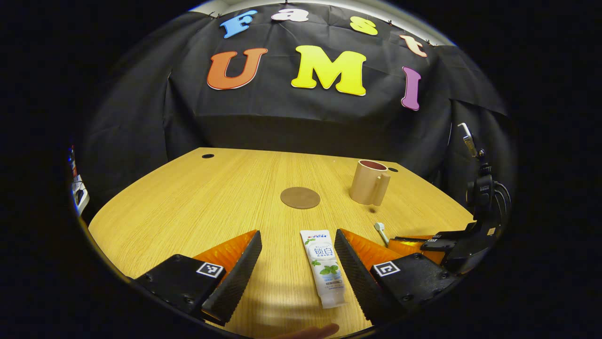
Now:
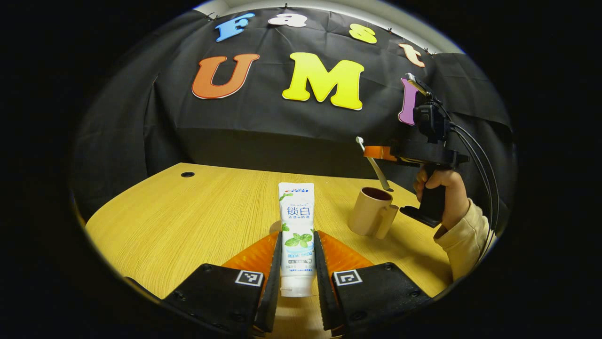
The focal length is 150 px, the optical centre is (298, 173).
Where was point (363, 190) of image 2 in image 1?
[361, 162]
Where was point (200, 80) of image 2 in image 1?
[214, 73]
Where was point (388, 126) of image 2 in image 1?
[392, 111]
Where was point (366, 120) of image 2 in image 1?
[370, 104]
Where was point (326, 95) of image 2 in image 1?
[331, 82]
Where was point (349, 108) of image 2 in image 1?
[354, 94]
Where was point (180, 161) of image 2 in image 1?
[199, 146]
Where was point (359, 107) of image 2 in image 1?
[363, 93]
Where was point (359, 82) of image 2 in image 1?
[361, 71]
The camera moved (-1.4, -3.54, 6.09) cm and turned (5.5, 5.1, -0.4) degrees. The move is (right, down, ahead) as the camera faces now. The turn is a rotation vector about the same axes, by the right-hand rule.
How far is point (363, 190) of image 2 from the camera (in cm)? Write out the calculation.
In image 1: (361, 162)
Lens distortion: small
Corrected for the turn = (361, 162) rotated by (-5.5, -5.1, 0.4) degrees = (346, 177)
Disparity in x = 346 − 363 = -17 px
Pixels from centre = 346 − 298 = 48 px
Depth = (focal length × move right − pixels from centre × move ahead) / disparity = (150 × (-1.4) − 48 × 6.09) / (-17) = (-210 − 292.32) / (-17) = -502.32 / (-17) = 29.5 cm
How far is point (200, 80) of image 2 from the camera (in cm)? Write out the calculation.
In image 1: (214, 73)
Lens distortion: too large to triangulate
Estimated depth ≈ 40.6 cm
